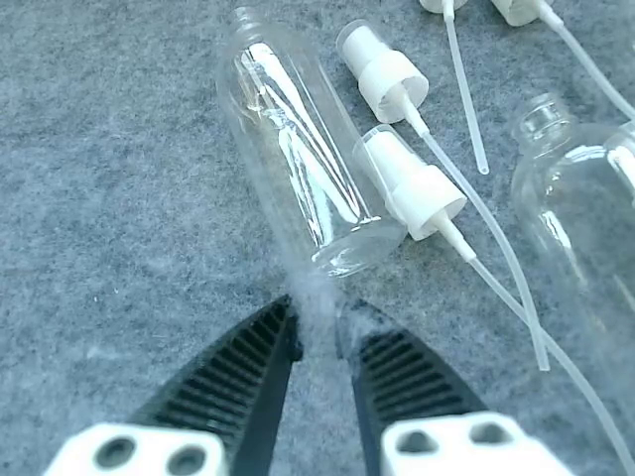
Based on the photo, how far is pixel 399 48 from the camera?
0.193m

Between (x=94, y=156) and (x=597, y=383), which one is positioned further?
(x=94, y=156)

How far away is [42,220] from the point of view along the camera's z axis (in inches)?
7.16

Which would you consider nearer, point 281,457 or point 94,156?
point 281,457

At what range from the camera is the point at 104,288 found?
0.556 ft

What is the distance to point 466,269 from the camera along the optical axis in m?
0.159

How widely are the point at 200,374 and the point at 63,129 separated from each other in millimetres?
151

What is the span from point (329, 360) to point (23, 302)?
0.119 m

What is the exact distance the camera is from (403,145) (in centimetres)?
15.9

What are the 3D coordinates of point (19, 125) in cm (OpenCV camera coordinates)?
(-13.2, -4.9, 19.9)

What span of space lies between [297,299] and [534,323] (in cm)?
8.0

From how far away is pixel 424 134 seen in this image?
0.582ft

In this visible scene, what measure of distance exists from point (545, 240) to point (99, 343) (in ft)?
0.536

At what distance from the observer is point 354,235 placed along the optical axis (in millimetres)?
138

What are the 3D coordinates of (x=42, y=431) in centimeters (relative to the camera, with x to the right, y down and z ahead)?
(-9.5, 6.7, 15.4)

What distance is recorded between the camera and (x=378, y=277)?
0.528 ft

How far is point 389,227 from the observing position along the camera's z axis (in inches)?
5.62

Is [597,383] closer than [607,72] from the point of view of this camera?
Yes

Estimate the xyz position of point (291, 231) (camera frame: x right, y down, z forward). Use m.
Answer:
(-0.009, -0.002, 0.147)

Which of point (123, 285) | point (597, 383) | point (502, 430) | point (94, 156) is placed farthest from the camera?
point (94, 156)

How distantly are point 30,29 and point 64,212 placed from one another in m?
0.106

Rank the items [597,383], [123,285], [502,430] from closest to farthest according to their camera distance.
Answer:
[502,430] < [597,383] < [123,285]

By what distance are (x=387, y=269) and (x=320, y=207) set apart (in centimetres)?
3.8
